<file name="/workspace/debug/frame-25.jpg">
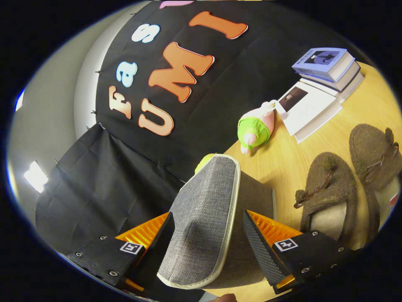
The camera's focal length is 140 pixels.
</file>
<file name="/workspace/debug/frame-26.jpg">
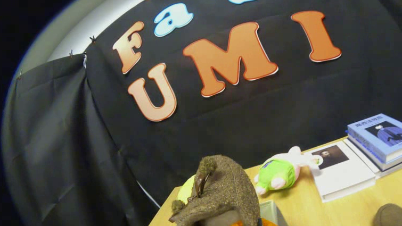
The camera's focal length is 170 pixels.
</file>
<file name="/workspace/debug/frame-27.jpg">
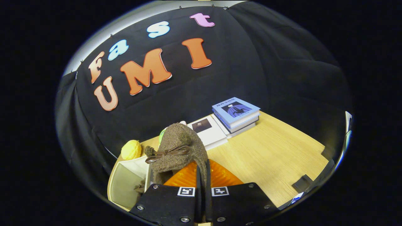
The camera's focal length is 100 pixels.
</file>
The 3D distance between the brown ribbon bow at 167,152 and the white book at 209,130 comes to 39.6 cm.
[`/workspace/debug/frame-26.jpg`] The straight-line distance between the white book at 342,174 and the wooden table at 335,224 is 17.6 cm.
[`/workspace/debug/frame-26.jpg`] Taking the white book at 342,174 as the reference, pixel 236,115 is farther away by 45.5 cm.
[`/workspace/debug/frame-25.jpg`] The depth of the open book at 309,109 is 25.6 cm.
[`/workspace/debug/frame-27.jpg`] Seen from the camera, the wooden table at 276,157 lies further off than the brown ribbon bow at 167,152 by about 13.5 cm.
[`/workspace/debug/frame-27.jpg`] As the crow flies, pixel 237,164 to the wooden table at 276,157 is 14.6 cm.
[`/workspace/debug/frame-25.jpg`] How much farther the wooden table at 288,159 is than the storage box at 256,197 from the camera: 7.3 cm.
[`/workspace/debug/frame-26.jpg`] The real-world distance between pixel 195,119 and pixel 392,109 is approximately 102.0 cm.
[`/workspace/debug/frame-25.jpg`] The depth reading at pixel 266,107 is 35.6 cm.
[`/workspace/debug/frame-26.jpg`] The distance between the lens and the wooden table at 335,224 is 21.8 cm.
